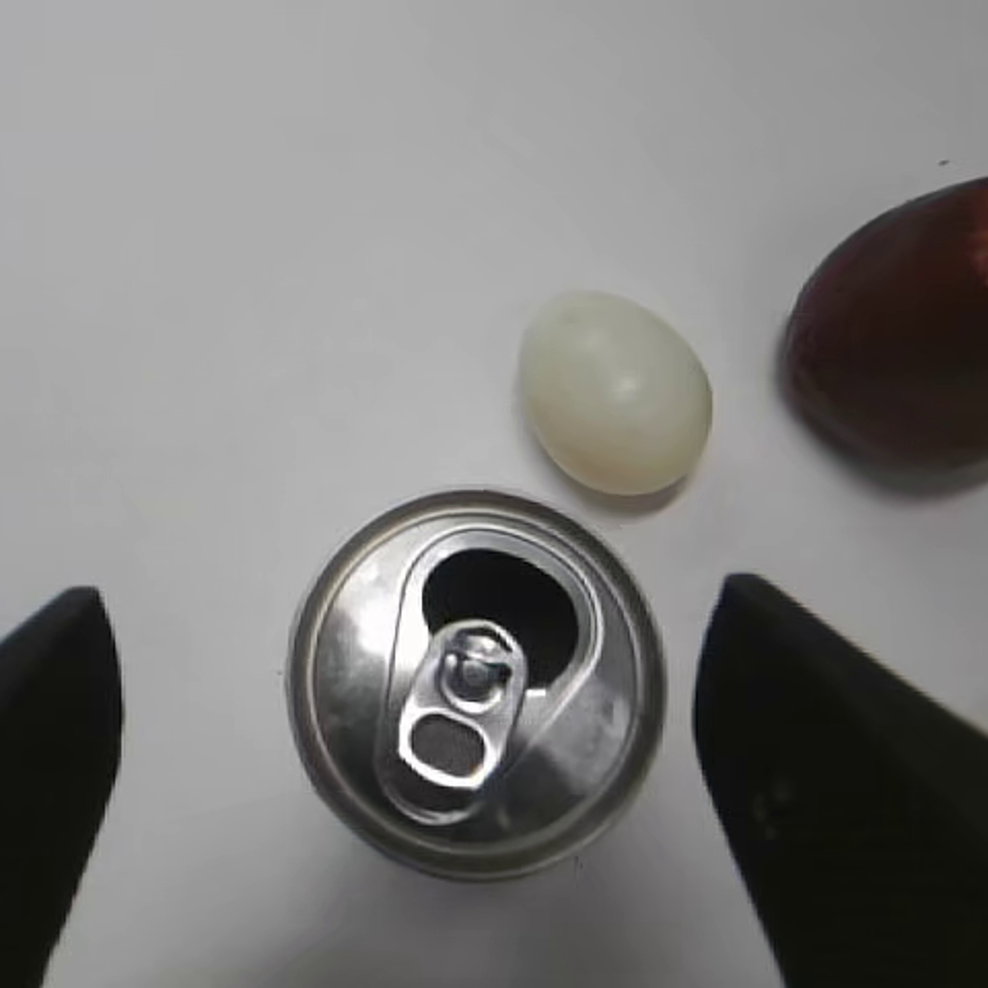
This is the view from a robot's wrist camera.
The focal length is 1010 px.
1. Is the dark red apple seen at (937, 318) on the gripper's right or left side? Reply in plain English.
Horizontally, the dark red apple seen at (937, 318) is offset from the gripper to the right.
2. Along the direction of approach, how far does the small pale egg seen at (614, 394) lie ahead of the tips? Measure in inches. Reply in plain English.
Ignoring sideways offset, the small pale egg seen at (614, 394) is ahead of the fingertips along the tool axis by 4.4 inches.
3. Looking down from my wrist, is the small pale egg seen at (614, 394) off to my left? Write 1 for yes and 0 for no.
0
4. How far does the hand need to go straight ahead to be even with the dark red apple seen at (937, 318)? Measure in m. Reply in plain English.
The dark red apple seen at (937, 318) lies ahead of the gripper tips, along the gripper axis, by 0.101 meters.
